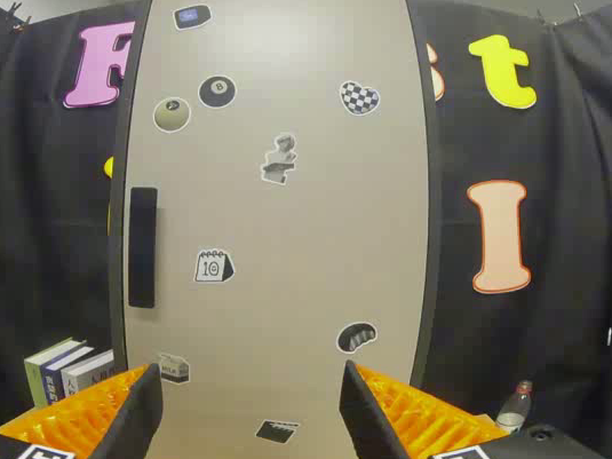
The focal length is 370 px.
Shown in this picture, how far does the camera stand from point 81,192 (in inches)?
31.61

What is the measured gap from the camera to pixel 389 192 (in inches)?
16.42

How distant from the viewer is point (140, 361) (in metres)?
0.399

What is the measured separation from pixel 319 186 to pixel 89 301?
0.708 meters

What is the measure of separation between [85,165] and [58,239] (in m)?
0.228

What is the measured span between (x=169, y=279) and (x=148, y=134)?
0.643 ft

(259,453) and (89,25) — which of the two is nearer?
(259,453)

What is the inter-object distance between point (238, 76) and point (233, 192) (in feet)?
0.528

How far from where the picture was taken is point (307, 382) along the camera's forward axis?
0.420 m

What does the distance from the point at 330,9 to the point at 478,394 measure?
3.326ft

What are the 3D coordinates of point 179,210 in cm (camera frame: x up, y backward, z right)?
(2.5, -40.0, -14.1)

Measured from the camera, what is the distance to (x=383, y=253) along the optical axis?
1.373ft

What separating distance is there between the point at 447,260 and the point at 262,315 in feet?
1.854

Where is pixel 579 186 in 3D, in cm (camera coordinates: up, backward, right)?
(12.6, -80.3, 74.0)

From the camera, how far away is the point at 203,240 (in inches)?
15.88

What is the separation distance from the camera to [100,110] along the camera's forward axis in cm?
81.6

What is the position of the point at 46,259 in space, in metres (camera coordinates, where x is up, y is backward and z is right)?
(-0.091, -0.788, -0.656)

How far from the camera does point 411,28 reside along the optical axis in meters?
0.417

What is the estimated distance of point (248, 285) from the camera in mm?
409

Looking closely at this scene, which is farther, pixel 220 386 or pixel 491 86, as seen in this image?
pixel 491 86

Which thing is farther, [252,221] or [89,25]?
[89,25]
